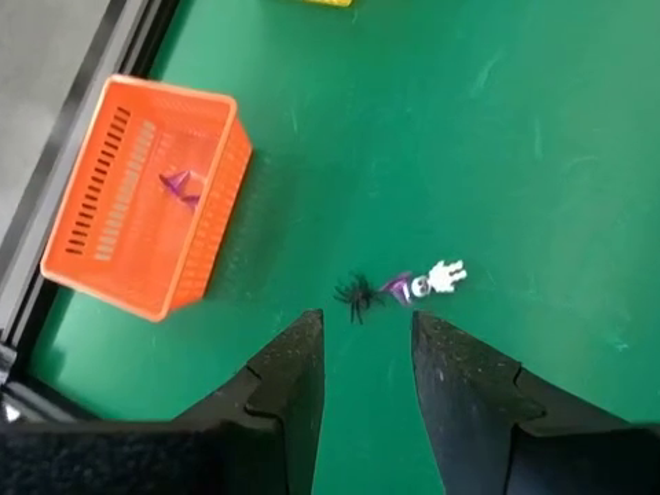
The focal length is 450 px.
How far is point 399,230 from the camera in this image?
30.5cm

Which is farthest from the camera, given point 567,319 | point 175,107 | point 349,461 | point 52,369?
point 52,369

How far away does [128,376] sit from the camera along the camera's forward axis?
34.8cm

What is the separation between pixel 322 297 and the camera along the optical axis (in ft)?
1.024

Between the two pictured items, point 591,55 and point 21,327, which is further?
point 21,327

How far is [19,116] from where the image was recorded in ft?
5.313

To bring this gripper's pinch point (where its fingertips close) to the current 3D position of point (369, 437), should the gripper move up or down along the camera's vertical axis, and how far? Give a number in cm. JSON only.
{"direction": "down", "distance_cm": 10.5}

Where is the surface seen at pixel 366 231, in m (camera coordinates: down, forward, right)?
(-0.011, 0.311, 0.025)

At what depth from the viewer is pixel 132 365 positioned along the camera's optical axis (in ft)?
1.141

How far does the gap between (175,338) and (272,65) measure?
227 mm

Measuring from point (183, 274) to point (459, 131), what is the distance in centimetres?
20.8

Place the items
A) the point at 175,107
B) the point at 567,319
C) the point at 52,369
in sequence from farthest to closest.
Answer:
the point at 52,369, the point at 175,107, the point at 567,319

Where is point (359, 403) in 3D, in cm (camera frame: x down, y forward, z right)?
(10.4, 29.4, 1.9)

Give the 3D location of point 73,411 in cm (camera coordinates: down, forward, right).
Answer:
(13.1, 34.9, -20.4)

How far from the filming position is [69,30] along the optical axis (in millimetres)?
1609

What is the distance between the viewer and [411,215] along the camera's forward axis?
0.996 feet

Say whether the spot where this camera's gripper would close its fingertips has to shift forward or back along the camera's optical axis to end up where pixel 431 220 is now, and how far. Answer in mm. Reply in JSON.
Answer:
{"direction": "forward", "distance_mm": 190}

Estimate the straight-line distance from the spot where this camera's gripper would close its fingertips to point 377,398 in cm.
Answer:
20.0

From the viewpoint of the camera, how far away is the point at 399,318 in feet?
0.970

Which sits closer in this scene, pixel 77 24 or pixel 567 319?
pixel 567 319

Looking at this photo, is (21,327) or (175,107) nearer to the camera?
(175,107)

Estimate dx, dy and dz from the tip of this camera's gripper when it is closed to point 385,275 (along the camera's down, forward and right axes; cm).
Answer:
(-0.1, 19.3, 2.8)

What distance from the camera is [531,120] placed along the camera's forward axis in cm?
29.2

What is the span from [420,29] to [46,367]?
40.6cm

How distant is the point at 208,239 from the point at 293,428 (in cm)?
26.6

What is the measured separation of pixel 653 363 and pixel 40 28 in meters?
2.091

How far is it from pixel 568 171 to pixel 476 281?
0.296 feet
